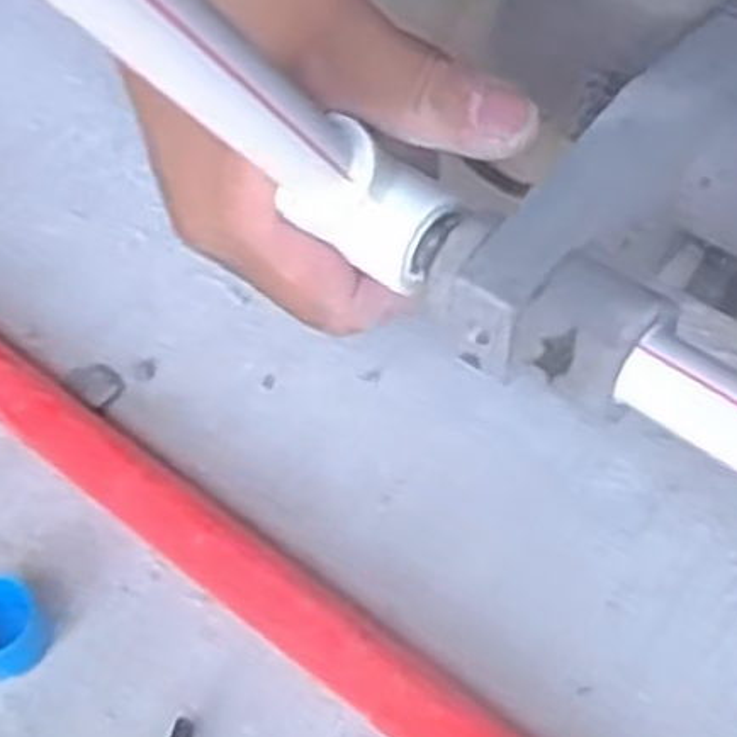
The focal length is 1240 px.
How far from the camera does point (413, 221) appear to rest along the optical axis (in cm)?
31.9

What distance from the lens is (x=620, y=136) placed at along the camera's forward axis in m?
0.31

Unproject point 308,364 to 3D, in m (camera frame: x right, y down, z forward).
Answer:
(-0.020, -0.002, 0.413)

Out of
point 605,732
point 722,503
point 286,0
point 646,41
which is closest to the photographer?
point 286,0

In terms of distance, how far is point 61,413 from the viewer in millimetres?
385

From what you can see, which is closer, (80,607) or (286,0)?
(286,0)

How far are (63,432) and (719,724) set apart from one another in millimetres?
206

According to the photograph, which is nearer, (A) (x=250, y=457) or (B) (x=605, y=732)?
(B) (x=605, y=732)

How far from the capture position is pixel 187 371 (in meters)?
0.42

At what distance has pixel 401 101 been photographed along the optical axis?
1.023 ft

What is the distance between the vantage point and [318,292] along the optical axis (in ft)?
1.08

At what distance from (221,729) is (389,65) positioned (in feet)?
0.60

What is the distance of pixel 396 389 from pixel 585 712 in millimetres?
119

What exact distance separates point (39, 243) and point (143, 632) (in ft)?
0.53

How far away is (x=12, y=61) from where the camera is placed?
511 mm

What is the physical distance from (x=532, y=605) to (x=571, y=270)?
11.2 cm

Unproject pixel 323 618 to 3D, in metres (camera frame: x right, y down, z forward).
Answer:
(-0.012, 0.067, 0.339)

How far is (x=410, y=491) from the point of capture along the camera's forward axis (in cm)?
38.5

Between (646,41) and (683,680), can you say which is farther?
(646,41)

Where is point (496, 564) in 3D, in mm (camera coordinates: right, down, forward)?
(38, 57, 368)

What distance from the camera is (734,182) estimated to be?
1.074 feet

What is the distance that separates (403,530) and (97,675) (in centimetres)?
9.6

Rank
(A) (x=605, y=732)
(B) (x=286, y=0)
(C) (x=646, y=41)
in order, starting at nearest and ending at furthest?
(B) (x=286, y=0) → (A) (x=605, y=732) → (C) (x=646, y=41)
